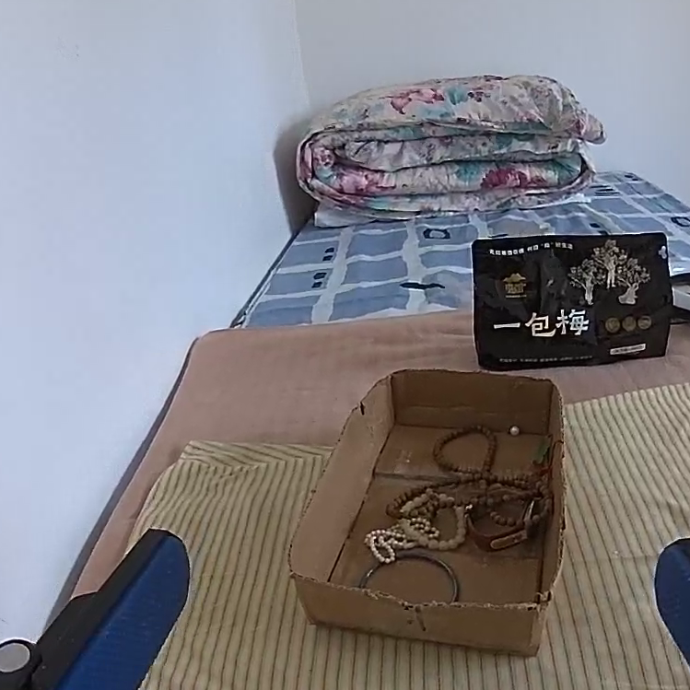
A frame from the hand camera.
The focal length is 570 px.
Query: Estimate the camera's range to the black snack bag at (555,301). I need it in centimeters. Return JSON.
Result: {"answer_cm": 63.0}
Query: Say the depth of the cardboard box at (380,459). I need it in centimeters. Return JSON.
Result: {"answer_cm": 51.8}
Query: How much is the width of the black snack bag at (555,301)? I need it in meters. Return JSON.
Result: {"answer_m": 0.150}
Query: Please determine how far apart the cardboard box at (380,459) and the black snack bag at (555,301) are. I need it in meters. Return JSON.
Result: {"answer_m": 0.273}
